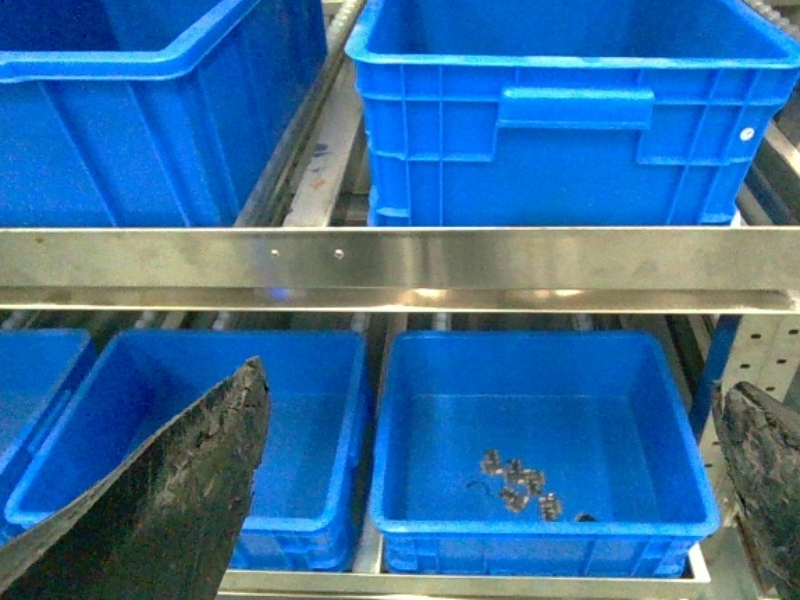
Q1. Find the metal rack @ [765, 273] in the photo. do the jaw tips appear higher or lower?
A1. lower

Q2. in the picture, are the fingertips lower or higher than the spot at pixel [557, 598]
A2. higher

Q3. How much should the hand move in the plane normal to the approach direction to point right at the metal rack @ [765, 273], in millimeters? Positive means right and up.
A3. [252, -157]

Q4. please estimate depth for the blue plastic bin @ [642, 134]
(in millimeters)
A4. 418

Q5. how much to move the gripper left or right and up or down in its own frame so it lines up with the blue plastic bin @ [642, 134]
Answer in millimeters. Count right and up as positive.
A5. [139, -50]

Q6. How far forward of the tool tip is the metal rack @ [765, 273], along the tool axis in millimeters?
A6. 314

